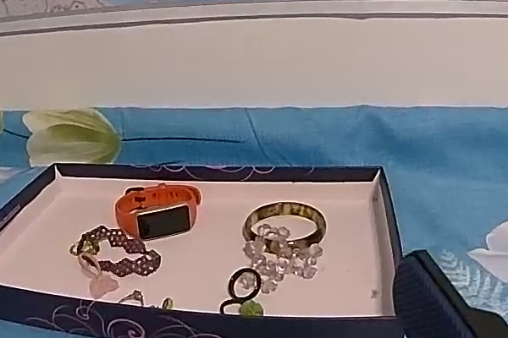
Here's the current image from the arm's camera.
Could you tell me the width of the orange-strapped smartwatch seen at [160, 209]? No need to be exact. Best guess: 6 cm.
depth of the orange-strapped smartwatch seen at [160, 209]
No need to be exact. Estimated at 39 cm.
